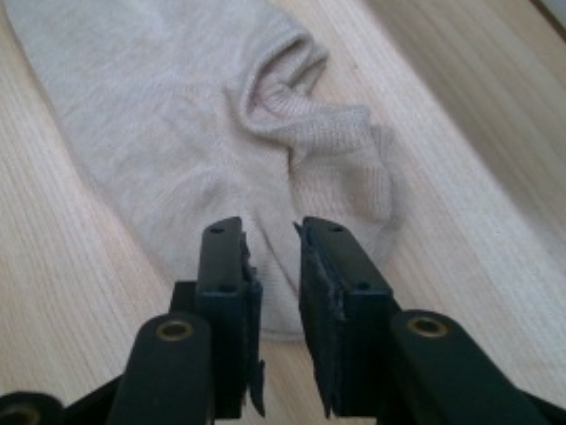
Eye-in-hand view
Question: How far away from the viewer does the sock at (188, 150) sit? Give it in m.
Answer: 0.16 m

Question: What's the distance from my viewpoint to the spot at (55, 135)? Give it in m.
Answer: 0.16 m

Question: From the spot at (55, 135), how far is the sock at (188, 150)? Give it in m.
Answer: 0.05 m

Question: Find the distance between the spot at (120, 289) and the camera. Give it in m.
Answer: 0.15 m

Question: Estimate how far from the lens the spot at (495, 148) is. Give it in m.
Answer: 0.15 m

Question: Tell me the distance from the viewpoint to the spot at (38, 175). Give it in m.
Answer: 0.16 m

Question: Determine whether the spot at (221, 184) is located at a distance greater than 0.1 m from the camera. (Y/N)
Answer: Y

Question: Determine the distance from the spot at (495, 148) to the spot at (198, 207). Give it in m.
Answer: 0.10 m

